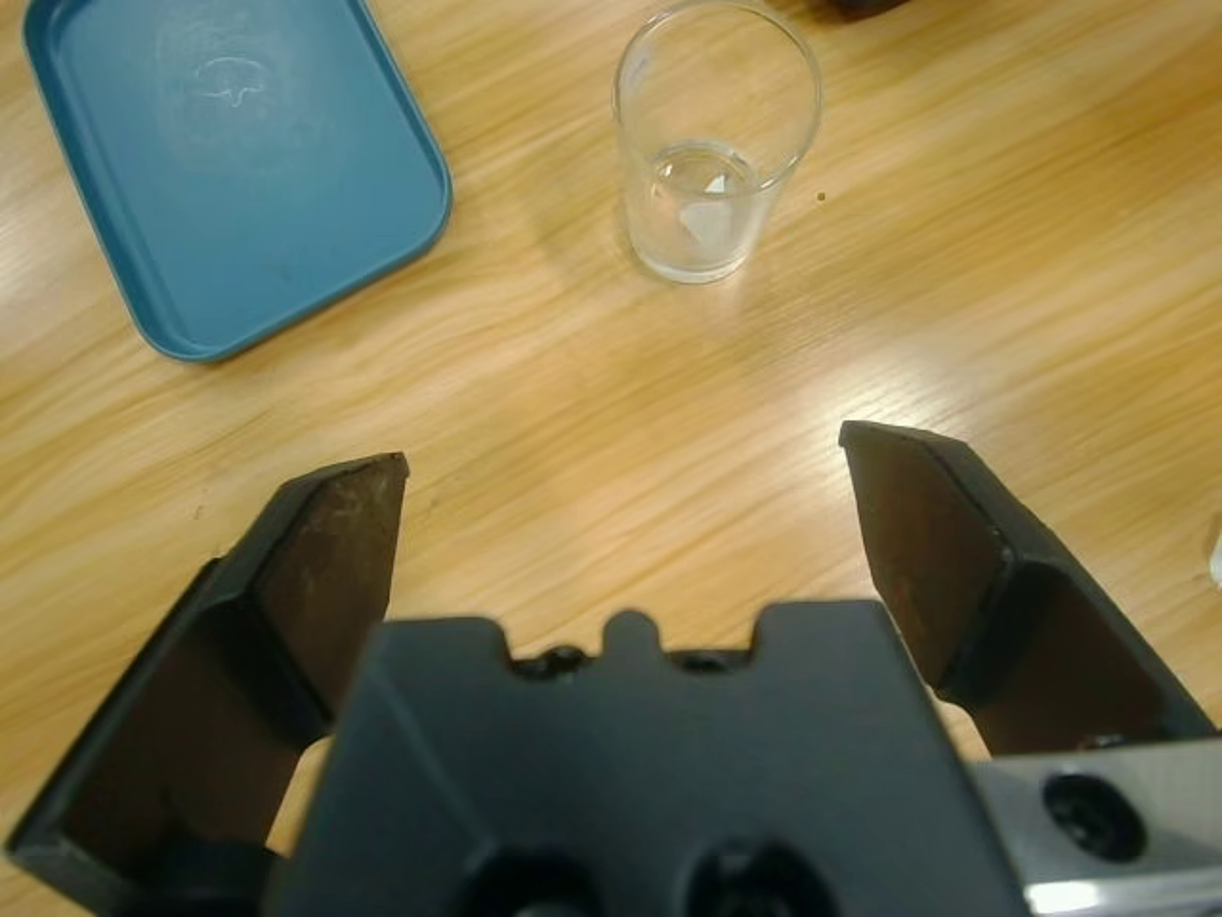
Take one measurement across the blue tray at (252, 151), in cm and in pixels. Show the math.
True span ≈ 17.6 cm
Opposite edges: (83, 197), (392, 65)
Span in the image = √((392 - 83)² + (197 - 65)²) = 336 px
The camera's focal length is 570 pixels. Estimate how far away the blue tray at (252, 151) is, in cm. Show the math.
Depth = focal length · true span / span in the image = 570 · 17.6 / 336 = 29.9 cm
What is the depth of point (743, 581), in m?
0.27
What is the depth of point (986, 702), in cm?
8.1
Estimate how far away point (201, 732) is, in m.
0.07
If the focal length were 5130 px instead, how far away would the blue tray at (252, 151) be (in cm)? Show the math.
Depth = focal length · true span / span in the image = 5130 · 17.6 / 336 = 268.7 cm
